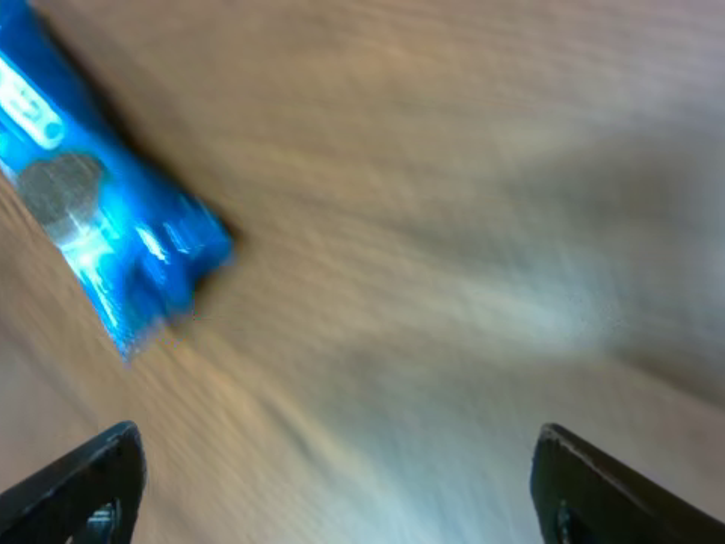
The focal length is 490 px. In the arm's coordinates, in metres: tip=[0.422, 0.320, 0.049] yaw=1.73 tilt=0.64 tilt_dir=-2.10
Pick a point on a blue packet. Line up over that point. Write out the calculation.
Blue packet: pixel (139, 239)
Where the gripper would land: (431, 383)
Error right in the picture ≈ -0.089 m
Error up in the picture ≈ 0.042 m
Picture right, in the arm's axes = (cos(yaw), sin(yaw)) = (cos(1.73), sin(1.73)) = (-0.159, 0.987)
Picture up, in the arm's axes = (-sin(yaw), cos(yaw)) = (-0.987, -0.159)
Move = error right × picture right + error up × picture up = -0.089 × (-0.159, 0.987) + 0.042 × (-0.987, -0.159) = (-0.027, -0.095) m
Target = tip + move = (0.422, 0.320) + (-0.027, -0.095) = (0.395, 0.225) m
Length of the move = √((-0.027)² + (-0.095)²) = 0.099 m
Lined up before moving (within 0.02 m)? 0.099 ≥ 0.02, so no
